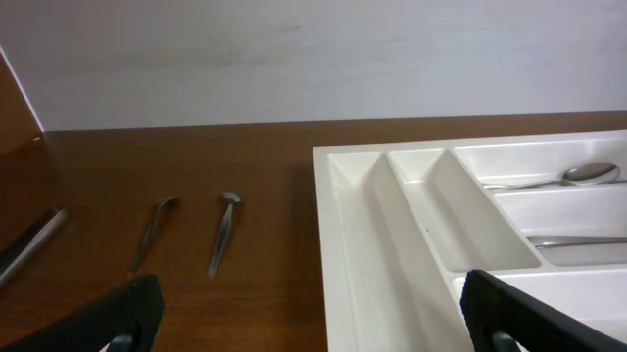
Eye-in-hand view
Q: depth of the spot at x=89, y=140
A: From the viewpoint of this photo, the spot at x=89, y=140 is 59.1 centimeters away.
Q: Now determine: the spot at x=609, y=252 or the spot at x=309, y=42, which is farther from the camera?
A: Between the spot at x=609, y=252 and the spot at x=309, y=42, the greater distance from the camera belongs to the spot at x=309, y=42.
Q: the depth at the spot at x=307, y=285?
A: The spot at x=307, y=285 sits 29.9 centimeters from the camera.
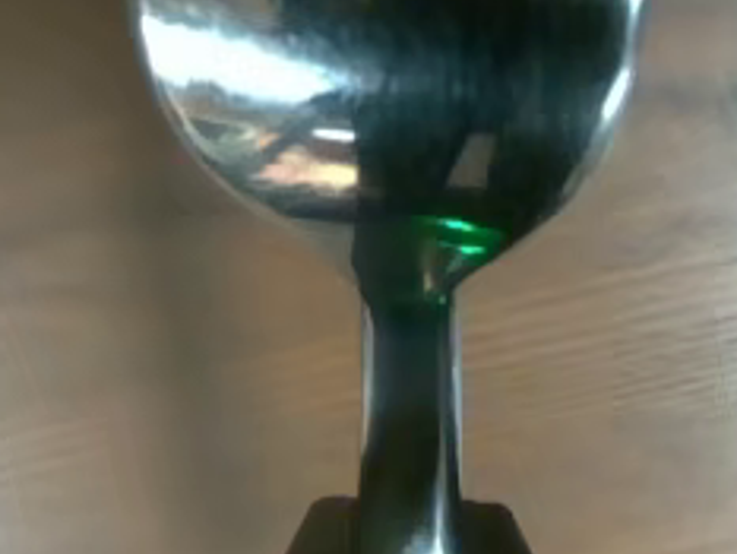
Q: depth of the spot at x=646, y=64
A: From the viewpoint of this photo, the spot at x=646, y=64 is 12.6 centimeters away.
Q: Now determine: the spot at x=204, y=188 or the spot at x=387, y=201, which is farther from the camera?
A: Between the spot at x=204, y=188 and the spot at x=387, y=201, the greater distance from the camera belongs to the spot at x=204, y=188.
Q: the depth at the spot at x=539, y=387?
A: The spot at x=539, y=387 sits 15.4 centimeters from the camera.
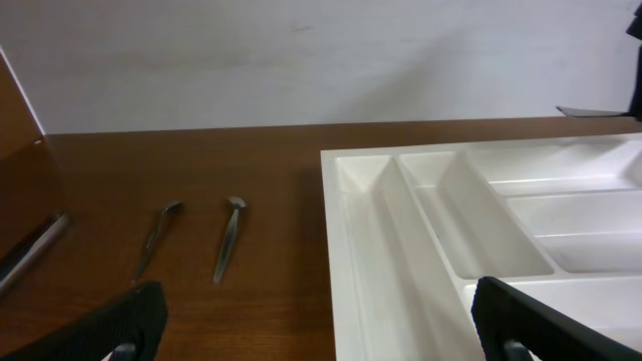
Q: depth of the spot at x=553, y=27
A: From the viewpoint of this photo, the spot at x=553, y=27 is 53.9 centimeters away.
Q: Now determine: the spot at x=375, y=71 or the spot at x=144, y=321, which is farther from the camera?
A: Between the spot at x=375, y=71 and the spot at x=144, y=321, the greater distance from the camera belongs to the spot at x=375, y=71.
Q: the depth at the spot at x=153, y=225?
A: The spot at x=153, y=225 sits 38.8 centimeters from the camera.
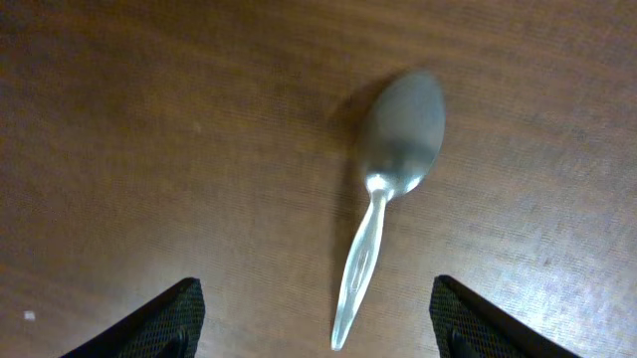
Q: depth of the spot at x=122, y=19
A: From the viewpoint of this photo, the spot at x=122, y=19 is 12.2 centimeters away.
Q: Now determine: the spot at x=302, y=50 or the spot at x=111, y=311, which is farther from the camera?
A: Between the spot at x=302, y=50 and the spot at x=111, y=311, the greater distance from the camera belongs to the spot at x=111, y=311.
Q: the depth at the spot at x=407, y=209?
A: The spot at x=407, y=209 sits 13.4 centimeters from the camera.
